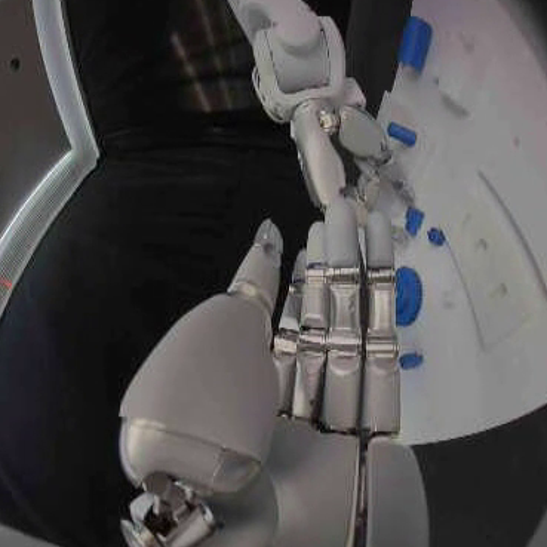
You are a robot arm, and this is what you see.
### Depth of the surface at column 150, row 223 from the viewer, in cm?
about 96.5 cm

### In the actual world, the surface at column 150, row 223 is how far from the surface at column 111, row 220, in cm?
about 30.8 cm

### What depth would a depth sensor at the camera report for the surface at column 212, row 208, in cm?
about 104.1 cm

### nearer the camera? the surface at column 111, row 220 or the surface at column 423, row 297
the surface at column 423, row 297

